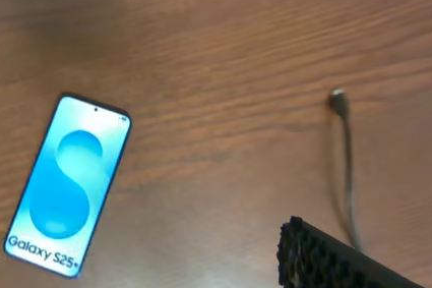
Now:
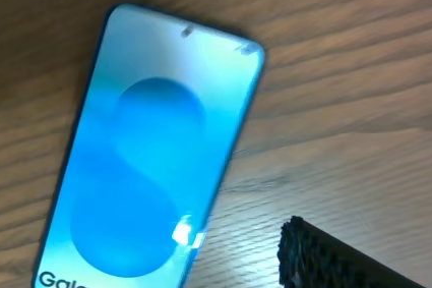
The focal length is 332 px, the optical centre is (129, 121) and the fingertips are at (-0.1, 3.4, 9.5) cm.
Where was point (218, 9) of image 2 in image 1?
[112, 101]
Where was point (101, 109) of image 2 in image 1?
[52, 145]
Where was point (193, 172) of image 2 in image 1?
[96, 179]
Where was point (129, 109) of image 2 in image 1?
[66, 145]
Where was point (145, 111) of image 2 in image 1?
[74, 146]
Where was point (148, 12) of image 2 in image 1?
[79, 100]
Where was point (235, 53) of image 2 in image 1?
[118, 120]
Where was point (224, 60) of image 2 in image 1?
[112, 123]
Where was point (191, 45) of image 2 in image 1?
[98, 115]
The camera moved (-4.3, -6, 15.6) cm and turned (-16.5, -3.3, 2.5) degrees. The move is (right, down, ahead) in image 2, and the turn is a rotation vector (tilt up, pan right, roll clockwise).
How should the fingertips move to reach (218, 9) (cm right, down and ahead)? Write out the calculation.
Match in image 1: (112, 101)
Lens distortion: small
Corrected for the turn = (112, 101) rotated by (16.5, 3.3, -2.5) degrees = (128, 1)
Parallax in x = 128 - 218 = -90 px
Pixels from centre = 128 - 129 = -1 px
Depth = (focal length * move right - pixels from centre * move ahead) / parallax = (332 * (-4.3) - (-1) * 15.6) / (-90) = (-1427.6 - (-15.6)) / (-90) = -1412 / (-90) = 15.7 cm
Right of the camera = (x - centre x) * depth / focal length = (218 - 129) * 15.7 / 332 = 4.2 cm
Down from the camera = (y - centre y) * depth / focal length = (9 - 121) * 15.7 / 332 = -5.3 cm
Offset = (right, down, depth) - fingertips = (4.2, -5.3, 15.7) - (-0.1, 3.4, 9.5) = (4.3, -8.7, 6.2) cm
Would the fingertips close on that exact spot? no
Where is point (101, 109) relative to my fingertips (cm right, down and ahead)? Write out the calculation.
Match in image 1: (52, 145)
Lens distortion: small
Corrected for the turn = (52, 145) rotated by (16.5, 3.3, -2.5) degrees = (70, 52)
Parallax in y = 52 - 109 = -57 px
Pixels from centre = 52 - 121 = -69 px
Depth = (focal length * move down - pixels from centre * move ahead) / parallax = (332 * (-6) - (-69) * 15.6) / (-57) = (-1992 - (-1076.4)) / (-57) = -915.6 / (-57) = 16.1 cm
Right of the camera = (x - centre x) * depth / focal length = (101 - 129) * 16.1 / 332 = -1.4 cm
Down from the camera = (y - centre y) * depth / focal length = (109 - 121) * 16.1 / 332 = -0.6 cm
Offset = (right, down, depth) - fingertips = (-1.4, -0.6, 16.1) - (-0.1, 3.4, 9.5) = (-1.3, -4.0, 6.6) cm
Would the fingertips close on that exact spot? no
